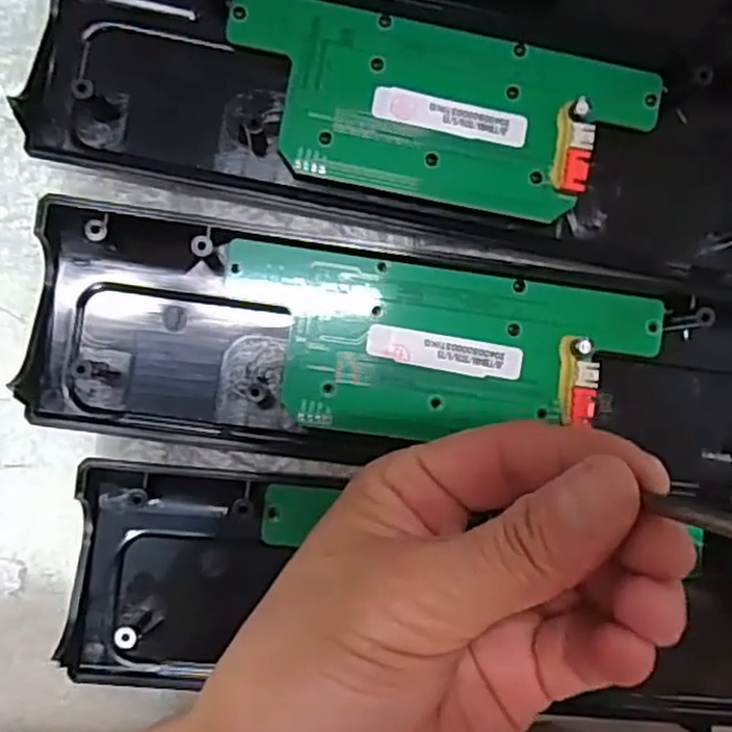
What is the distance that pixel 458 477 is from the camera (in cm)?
17.6

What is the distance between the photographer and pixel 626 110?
9.48 inches

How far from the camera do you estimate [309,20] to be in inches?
9.23

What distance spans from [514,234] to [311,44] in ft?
0.289

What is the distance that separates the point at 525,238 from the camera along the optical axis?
0.245 metres

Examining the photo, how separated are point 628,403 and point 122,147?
0.183m

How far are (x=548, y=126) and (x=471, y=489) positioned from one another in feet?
0.421

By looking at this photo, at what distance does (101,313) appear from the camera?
233 mm

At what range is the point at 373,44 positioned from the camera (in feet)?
0.773

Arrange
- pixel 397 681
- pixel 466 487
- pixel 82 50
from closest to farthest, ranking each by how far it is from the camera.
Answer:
pixel 397 681, pixel 466 487, pixel 82 50

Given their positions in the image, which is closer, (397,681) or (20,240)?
(397,681)

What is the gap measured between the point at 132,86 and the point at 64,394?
0.326 feet

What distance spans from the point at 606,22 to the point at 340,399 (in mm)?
153

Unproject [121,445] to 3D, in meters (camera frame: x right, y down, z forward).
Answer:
(-0.078, 0.025, 0.239)

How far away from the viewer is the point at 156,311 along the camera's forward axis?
0.777ft

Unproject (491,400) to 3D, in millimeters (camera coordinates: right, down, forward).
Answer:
(40, 11, 236)

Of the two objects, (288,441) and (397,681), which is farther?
(288,441)

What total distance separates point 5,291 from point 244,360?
79mm

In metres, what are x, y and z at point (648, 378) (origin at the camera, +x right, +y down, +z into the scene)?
(0.094, 0.004, 0.248)

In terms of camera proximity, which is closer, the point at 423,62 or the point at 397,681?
the point at 397,681

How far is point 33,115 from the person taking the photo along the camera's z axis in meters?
0.228

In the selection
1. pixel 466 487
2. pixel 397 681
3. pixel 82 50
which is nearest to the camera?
pixel 397 681

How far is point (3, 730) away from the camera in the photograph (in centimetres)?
23.7
